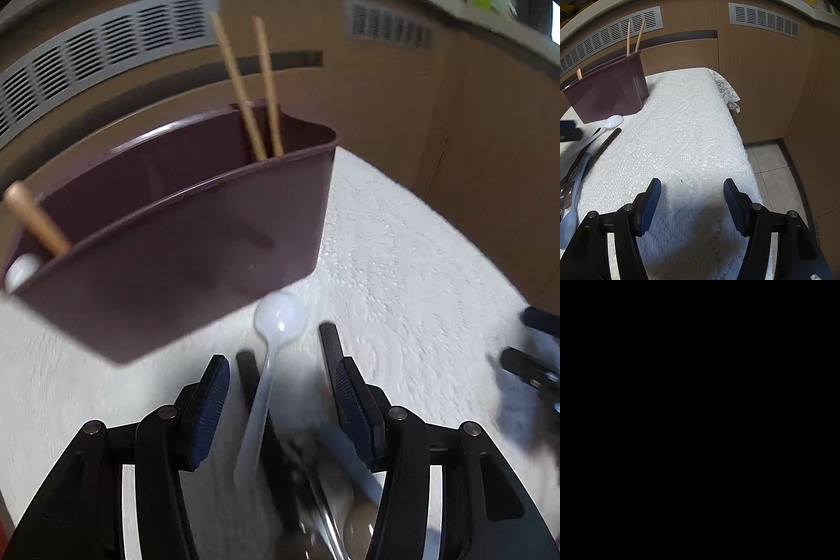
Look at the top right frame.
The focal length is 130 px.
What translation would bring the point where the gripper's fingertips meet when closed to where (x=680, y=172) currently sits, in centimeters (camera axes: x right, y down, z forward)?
(-1.4, -0.8, 1.2)

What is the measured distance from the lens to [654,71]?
1.195 ft

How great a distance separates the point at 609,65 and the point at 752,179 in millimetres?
248

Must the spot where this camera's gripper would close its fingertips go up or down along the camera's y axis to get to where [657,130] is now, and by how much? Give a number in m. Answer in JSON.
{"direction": "up", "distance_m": 0.056}

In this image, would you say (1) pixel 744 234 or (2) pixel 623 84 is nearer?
(1) pixel 744 234

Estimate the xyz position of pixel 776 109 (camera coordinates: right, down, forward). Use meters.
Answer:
(0.355, -0.143, 0.526)

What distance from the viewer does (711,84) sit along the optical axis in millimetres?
272

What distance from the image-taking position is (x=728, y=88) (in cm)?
38.6

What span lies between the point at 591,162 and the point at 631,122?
9.8 centimetres

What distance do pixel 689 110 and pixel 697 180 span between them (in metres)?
0.12

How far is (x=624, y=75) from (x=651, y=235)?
21.7 cm

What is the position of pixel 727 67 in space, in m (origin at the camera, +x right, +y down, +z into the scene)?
(0.091, -0.238, 0.380)

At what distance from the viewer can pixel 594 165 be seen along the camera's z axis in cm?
14.7

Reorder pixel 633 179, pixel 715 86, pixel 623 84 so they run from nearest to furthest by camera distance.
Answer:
pixel 633 179, pixel 623 84, pixel 715 86

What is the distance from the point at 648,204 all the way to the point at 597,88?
0.22 meters

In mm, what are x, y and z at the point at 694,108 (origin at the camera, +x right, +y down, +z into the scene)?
(-9, -51, 213)

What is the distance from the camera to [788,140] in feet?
2.10

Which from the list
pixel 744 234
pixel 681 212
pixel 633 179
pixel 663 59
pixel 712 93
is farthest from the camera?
pixel 663 59

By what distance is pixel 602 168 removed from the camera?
5.65 inches

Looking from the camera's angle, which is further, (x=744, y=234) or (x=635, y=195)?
(x=635, y=195)

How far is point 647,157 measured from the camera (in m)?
0.15

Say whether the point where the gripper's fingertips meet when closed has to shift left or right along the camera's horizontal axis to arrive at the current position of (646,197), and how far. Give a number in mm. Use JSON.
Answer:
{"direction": "left", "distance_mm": 32}

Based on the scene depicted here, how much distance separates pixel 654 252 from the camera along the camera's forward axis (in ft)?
0.27

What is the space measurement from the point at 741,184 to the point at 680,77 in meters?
0.29

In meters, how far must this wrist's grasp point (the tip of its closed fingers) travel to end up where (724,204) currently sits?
0.04

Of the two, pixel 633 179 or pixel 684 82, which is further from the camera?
pixel 684 82

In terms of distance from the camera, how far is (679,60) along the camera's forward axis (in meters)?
0.35
